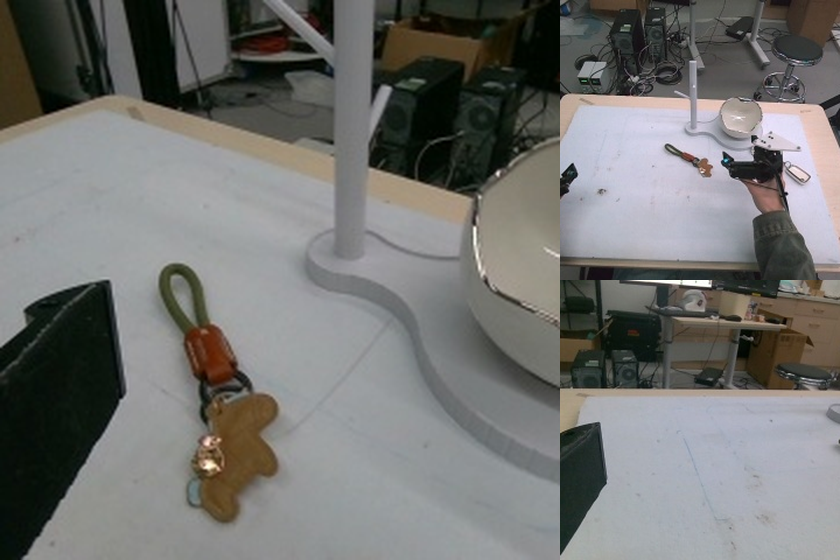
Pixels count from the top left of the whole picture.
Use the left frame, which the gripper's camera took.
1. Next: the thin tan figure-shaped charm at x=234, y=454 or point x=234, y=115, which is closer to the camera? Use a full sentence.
Depth-wise, of the thin tan figure-shaped charm at x=234, y=454 and point x=234, y=115, the nearer is the thin tan figure-shaped charm at x=234, y=454.
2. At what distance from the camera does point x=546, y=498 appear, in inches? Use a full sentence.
Point x=546, y=498 lies at roughly 8.4in from the camera.
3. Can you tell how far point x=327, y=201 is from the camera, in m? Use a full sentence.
Point x=327, y=201 sits 0.421m from the camera.
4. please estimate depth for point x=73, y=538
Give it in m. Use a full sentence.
The estimated depth of point x=73, y=538 from the camera is 0.212m.
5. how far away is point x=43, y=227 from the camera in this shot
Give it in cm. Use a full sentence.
The z-distance from the camera to point x=43, y=227 is 40.7cm.
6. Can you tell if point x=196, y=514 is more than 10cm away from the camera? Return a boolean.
True
